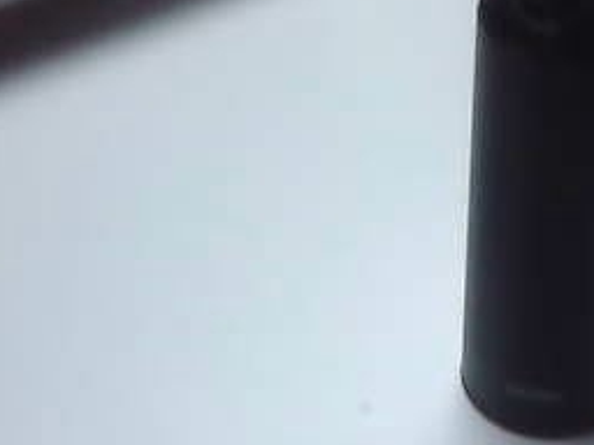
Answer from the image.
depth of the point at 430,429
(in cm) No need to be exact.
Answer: about 40 centimetres
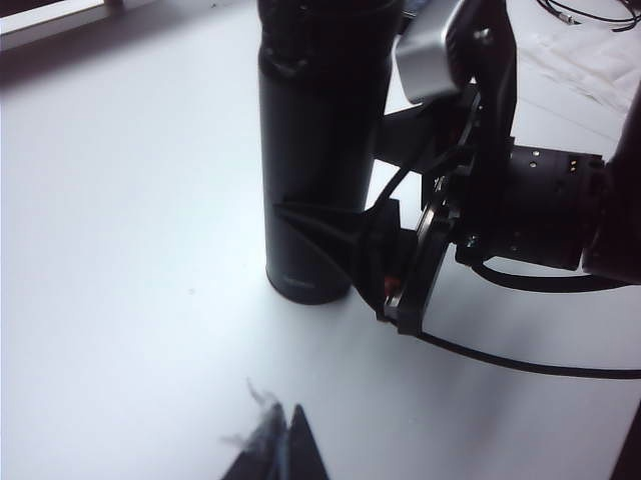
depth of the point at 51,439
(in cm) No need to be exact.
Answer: about 25 centimetres
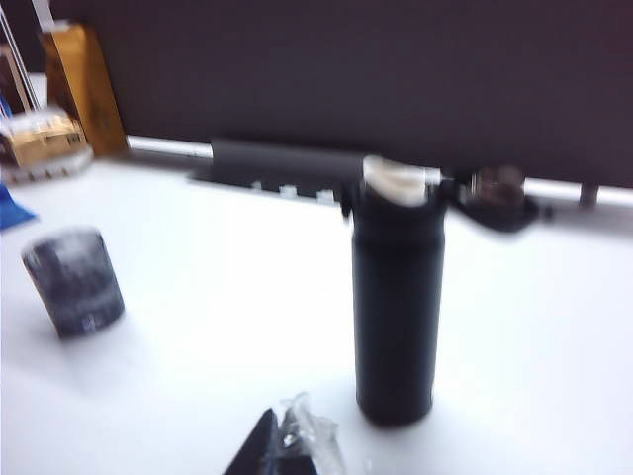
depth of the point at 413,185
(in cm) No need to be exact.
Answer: about 29 centimetres
